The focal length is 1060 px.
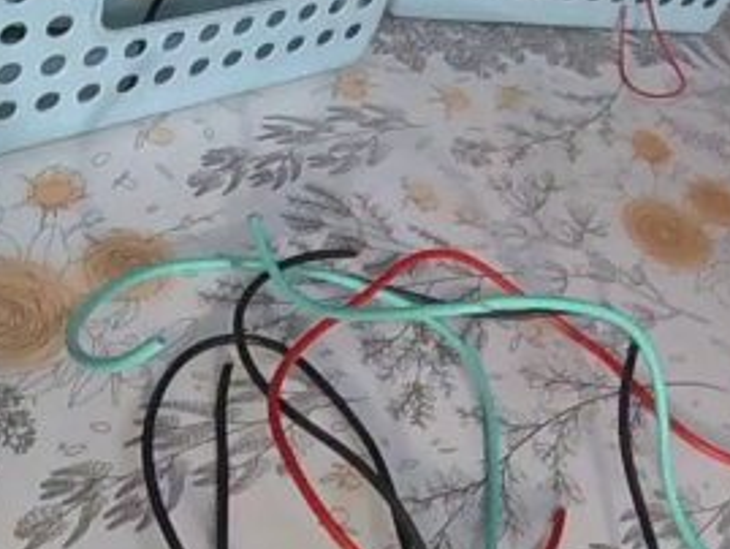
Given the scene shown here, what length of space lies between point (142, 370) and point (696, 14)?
0.36m

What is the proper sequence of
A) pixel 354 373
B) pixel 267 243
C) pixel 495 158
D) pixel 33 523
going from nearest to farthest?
pixel 33 523, pixel 354 373, pixel 267 243, pixel 495 158

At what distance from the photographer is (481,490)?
1.049 feet

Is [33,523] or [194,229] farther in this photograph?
[194,229]

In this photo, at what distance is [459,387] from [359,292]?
4.8 centimetres

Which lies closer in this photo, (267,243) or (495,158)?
(267,243)

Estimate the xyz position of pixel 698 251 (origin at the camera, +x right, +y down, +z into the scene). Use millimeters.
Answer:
(137, -10, 430)

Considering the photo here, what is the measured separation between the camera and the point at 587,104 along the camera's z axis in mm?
478

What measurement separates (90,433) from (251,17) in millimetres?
158

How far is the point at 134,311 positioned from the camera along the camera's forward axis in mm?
326

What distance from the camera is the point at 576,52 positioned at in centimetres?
50.6

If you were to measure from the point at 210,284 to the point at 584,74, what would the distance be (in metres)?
0.24

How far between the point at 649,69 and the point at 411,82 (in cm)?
14.0

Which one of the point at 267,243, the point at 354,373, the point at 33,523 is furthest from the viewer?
the point at 267,243

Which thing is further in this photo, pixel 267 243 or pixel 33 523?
pixel 267 243

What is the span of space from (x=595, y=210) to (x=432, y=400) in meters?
0.13

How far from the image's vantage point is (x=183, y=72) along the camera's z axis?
37.2 cm

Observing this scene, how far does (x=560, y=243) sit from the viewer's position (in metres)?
0.41

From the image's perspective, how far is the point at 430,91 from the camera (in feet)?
1.48

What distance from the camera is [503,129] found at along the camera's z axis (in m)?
0.45

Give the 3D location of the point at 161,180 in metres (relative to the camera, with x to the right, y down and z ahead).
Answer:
(-0.070, -0.032, 0.366)

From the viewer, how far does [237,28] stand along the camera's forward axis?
37.2 centimetres

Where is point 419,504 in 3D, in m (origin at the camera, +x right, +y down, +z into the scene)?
(0.016, 0.067, 0.310)
